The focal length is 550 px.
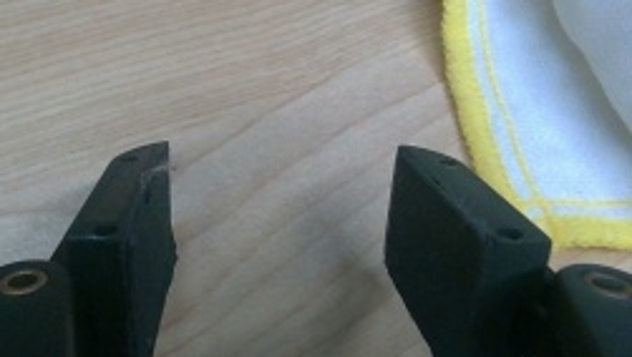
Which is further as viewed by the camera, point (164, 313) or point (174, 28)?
point (174, 28)

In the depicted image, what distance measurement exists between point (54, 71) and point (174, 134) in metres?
0.03

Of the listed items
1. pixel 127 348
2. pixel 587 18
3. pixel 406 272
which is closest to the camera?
pixel 127 348

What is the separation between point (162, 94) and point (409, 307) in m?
0.07

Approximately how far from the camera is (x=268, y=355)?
4.09 inches

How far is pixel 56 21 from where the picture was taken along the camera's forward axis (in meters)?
0.13

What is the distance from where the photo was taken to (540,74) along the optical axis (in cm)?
14.8

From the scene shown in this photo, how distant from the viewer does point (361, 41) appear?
5.66 inches

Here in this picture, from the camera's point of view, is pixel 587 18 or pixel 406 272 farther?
pixel 587 18

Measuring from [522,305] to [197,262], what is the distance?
6.0cm

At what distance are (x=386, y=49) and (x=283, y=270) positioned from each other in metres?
0.07

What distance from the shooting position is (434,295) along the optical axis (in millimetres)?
86

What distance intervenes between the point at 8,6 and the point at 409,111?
10.4 centimetres

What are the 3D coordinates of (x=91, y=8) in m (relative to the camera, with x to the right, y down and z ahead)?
(-0.058, -0.044, 0.133)

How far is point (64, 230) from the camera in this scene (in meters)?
0.11

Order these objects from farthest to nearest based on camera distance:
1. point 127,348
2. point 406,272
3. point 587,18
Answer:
1. point 587,18
2. point 406,272
3. point 127,348

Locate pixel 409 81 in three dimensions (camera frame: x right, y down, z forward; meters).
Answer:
(0.022, -0.024, 0.140)

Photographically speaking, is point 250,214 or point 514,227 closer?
point 514,227

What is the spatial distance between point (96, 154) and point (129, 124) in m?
0.01

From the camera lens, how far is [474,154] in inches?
5.23

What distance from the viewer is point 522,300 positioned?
0.249 ft

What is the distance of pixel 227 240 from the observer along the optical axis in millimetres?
113

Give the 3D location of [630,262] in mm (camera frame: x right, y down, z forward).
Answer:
(66, 18, 128)
